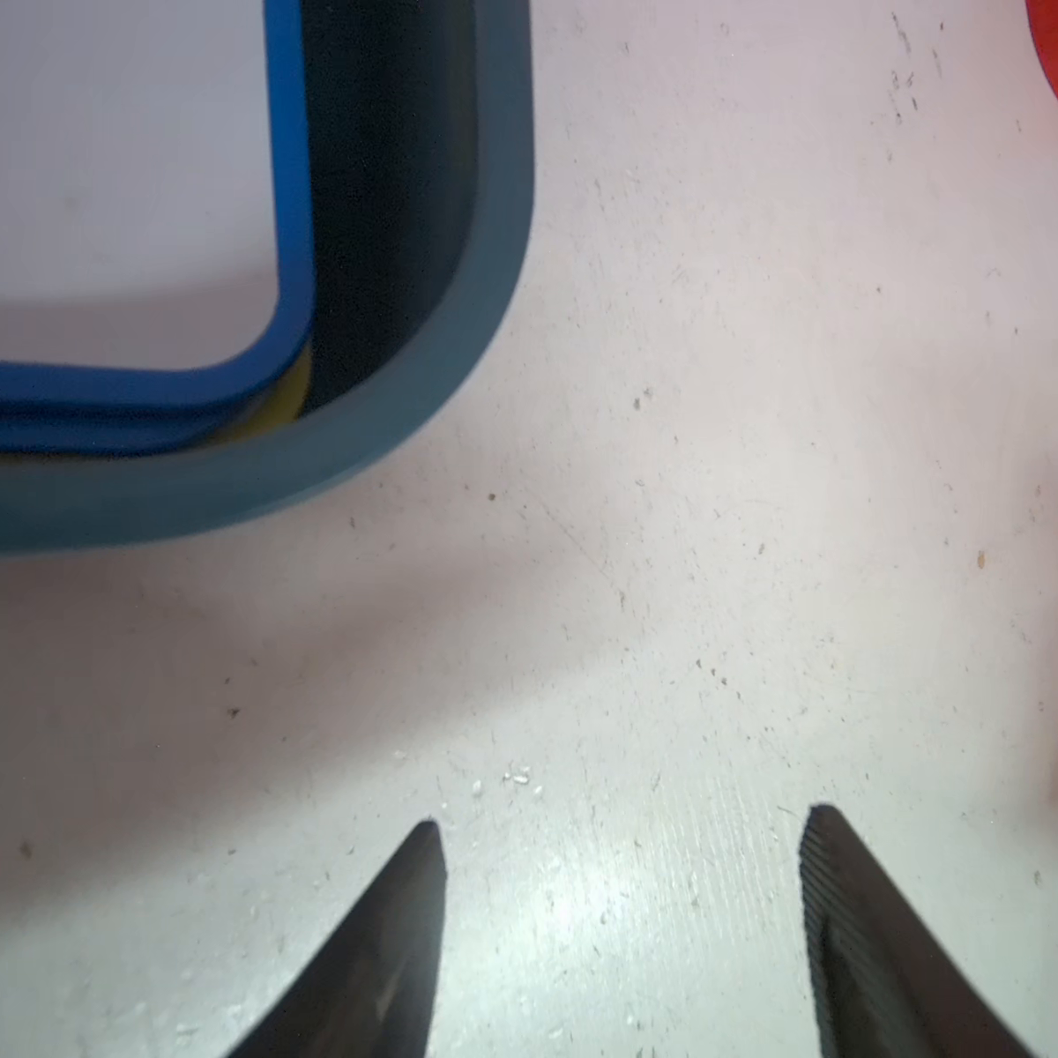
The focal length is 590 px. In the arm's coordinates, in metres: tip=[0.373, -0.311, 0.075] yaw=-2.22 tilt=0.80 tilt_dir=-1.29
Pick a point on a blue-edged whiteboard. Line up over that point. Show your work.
Blue-edged whiteboard: pixel (33, 192)
Where the gripper would land: (477, 774)
Gap right in the picture ≈ -0.081 m
Gap up in the picture ≈ 0.092 m
Picture right, in the arm's axes = (cos(yaw), sin(yaw)) = (cos(-2.22), sin(-2.22)) = (-0.605, -0.797)
Picture up, in the arm's axes = (-sin(yaw), cos(yaw)) = (0.797, -0.605)
Move = gap right · picture right + gap up · picture up = -0.081 · (-0.605, -0.797) + 0.092 · (0.797, -0.605) = (0.122, 0.009) m
New position = tip + move = (0.373, -0.311) + (0.122, 0.009) = (0.495, -0.302) m
Distance to move = √(0.122² + 0.009²) = 0.122 m
Lined up before the move (within 0.02 m)? 0.122 ≥ 0.02, so no
